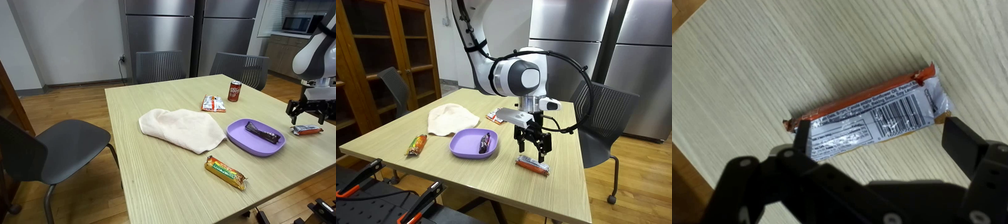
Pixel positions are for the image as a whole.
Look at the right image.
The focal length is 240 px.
Q1. Could you tell me the width of the orange-and-silver snack bar @ (867, 118)?
[1] 0.018 m [2] 0.039 m
A1. [2] 0.039 m

Q2. Camera-to-table @ (748, 66) range?
[1] 0.816 m [2] 0.204 m [3] 1.629 m [4] 0.408 m
A2. [2] 0.204 m

